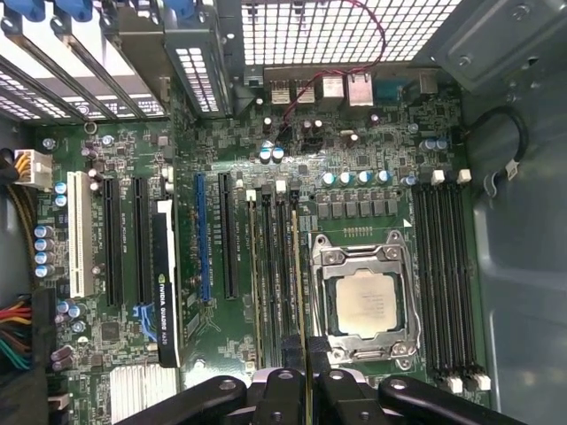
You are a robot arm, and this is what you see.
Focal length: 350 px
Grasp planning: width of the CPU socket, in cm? 7.6 cm
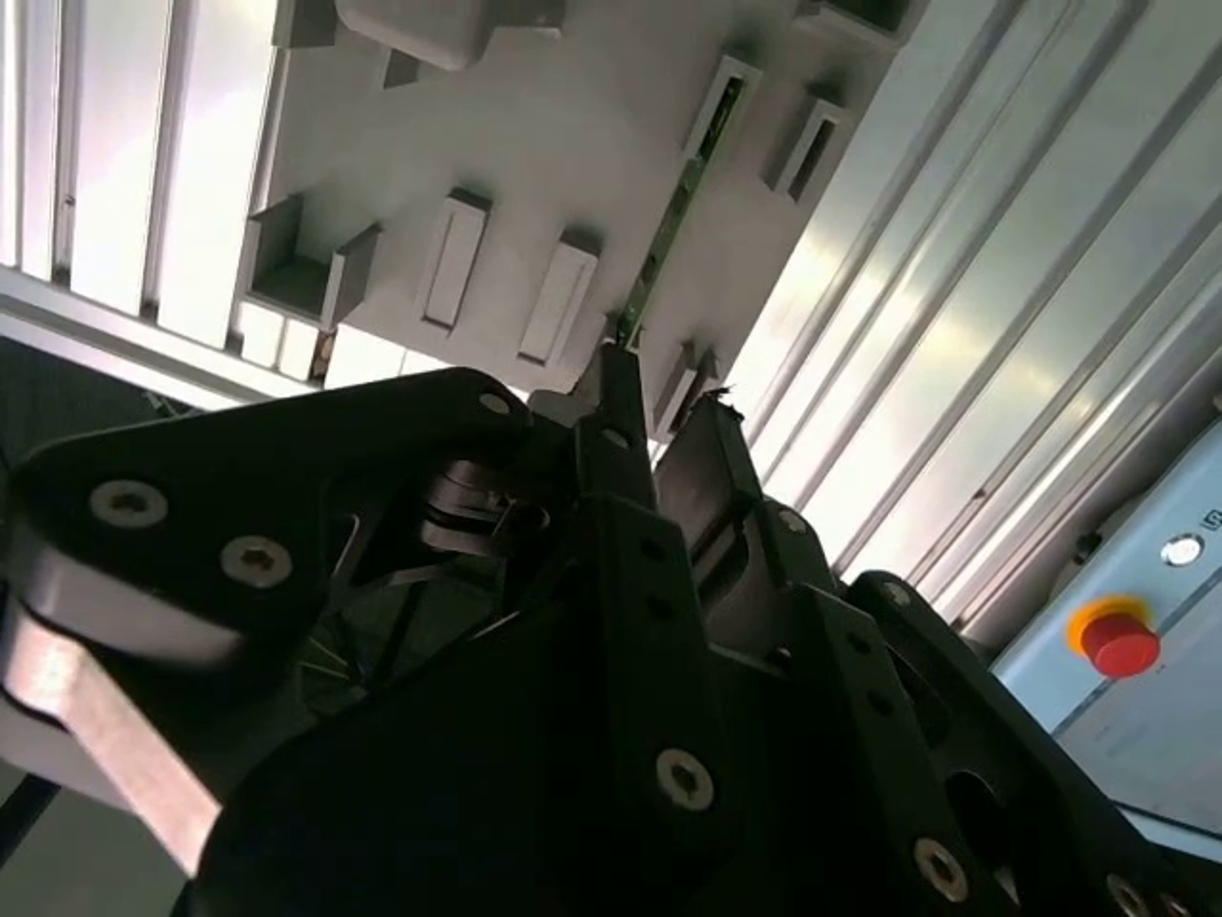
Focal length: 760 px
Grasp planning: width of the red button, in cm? 2.8 cm
